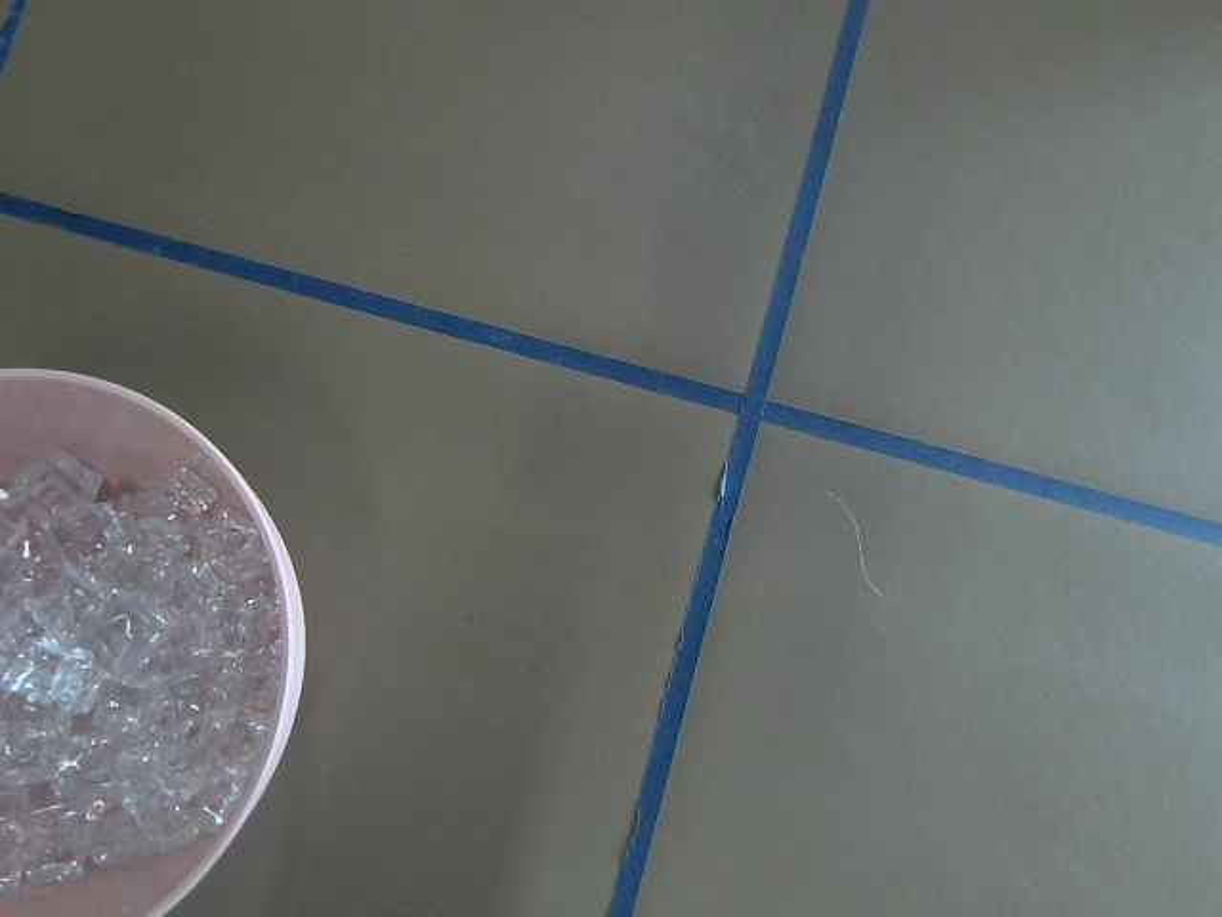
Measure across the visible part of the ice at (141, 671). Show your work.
Real size ≈ 13.8 cm
Opposite edges: (141, 491), (141, 854)
Apparent size = 854 - 491 = 363 px
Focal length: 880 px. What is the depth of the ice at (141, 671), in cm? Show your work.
Depth = focal length · real size / apparent size = 880 · 13.8 / 363 = 33.5 cm
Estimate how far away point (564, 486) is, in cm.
39.7
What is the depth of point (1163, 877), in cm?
37.1
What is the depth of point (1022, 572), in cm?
39.3
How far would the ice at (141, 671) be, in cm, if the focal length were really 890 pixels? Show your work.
Depth = focal length · real size / apparent size = 890 · 13.8 / 363 = 33.8 cm
